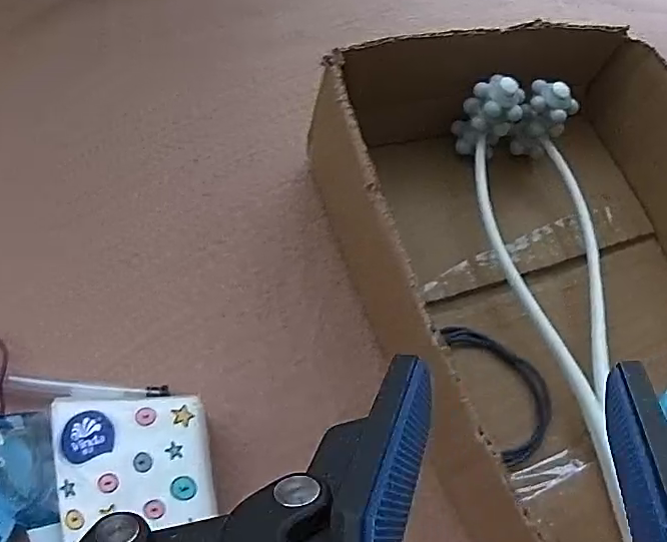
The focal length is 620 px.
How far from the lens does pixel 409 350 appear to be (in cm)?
20.5

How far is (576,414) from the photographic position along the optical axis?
23.6 cm

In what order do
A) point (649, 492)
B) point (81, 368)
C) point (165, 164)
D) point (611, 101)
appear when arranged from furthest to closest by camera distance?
point (611, 101) → point (165, 164) → point (81, 368) → point (649, 492)

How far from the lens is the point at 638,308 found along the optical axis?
265 mm

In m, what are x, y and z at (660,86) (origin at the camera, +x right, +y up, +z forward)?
(0.157, 0.091, 0.261)

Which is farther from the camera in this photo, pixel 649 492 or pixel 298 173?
pixel 298 173

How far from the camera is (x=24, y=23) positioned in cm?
28.4

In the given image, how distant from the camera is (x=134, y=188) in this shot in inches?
10.10

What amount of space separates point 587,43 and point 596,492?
0.21 meters

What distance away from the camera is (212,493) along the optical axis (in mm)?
187

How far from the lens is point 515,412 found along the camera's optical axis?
9.19 inches

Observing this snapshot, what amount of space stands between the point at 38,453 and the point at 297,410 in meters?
0.10

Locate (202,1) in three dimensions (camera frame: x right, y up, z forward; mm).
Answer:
(-78, 141, 309)

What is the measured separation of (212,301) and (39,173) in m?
0.10

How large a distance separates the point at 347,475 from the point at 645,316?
8.90 inches

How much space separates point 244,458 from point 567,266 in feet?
0.54

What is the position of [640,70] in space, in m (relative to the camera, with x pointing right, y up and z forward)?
(0.151, 0.101, 0.270)

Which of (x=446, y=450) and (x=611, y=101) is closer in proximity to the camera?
(x=446, y=450)

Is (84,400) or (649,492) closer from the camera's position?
(649,492)

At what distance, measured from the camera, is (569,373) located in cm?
22.9

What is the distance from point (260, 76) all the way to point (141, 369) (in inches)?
5.94

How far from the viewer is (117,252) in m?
0.24

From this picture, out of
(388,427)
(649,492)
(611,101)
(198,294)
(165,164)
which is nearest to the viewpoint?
(649,492)
